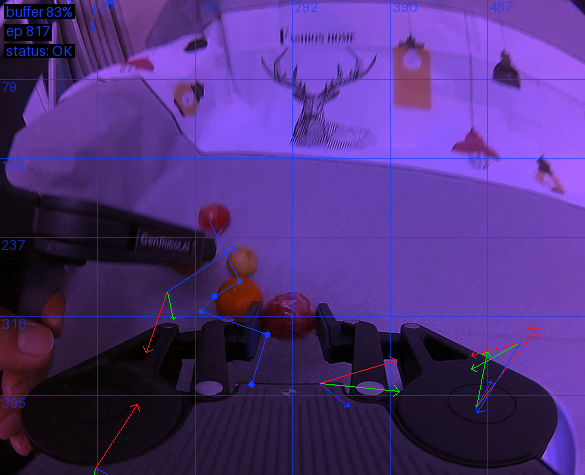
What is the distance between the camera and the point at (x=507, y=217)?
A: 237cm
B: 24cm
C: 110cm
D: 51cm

B

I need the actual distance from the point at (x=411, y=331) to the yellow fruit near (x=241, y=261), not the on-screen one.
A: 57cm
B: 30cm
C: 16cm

C

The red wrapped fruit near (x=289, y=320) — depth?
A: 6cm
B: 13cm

B

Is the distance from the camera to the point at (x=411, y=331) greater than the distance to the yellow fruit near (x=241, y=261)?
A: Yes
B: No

B

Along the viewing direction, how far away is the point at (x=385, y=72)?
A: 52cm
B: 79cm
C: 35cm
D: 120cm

C

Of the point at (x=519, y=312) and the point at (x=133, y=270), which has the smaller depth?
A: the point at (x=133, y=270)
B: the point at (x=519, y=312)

B

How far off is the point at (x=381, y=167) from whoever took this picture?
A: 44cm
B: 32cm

B

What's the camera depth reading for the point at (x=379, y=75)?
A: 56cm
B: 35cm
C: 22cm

B

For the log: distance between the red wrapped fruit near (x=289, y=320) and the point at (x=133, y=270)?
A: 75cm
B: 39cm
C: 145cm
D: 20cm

D

